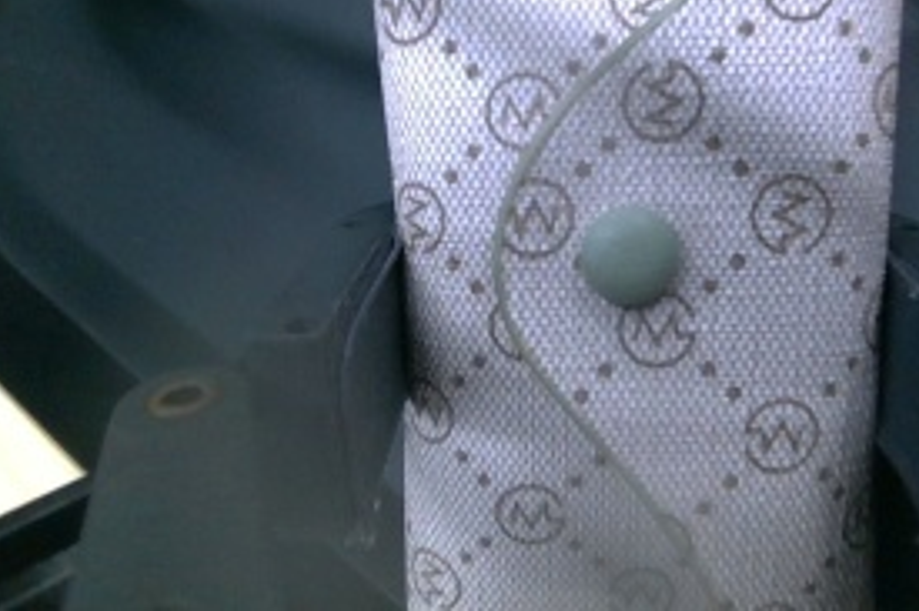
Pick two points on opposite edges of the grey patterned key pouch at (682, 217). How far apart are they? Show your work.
True span ≈ 5.5 cm
Endpoints: (398, 223), (886, 213)
Span in the image = sqrt((886 - 398)^2 + (223 - 213)^2) = 488 px
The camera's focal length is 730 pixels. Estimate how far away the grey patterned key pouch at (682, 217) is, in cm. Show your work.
Distance = focal length * true span / span in the image = 730 * 5.5 / 488 = 8.2 cm
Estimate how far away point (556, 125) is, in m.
0.077
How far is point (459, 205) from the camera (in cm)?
8.1
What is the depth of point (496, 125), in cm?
7.9
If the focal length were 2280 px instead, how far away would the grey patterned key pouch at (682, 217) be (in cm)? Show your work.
Distance = focal length * true span / span in the image = 2280 * 5.5 / 488 = 25.7 cm
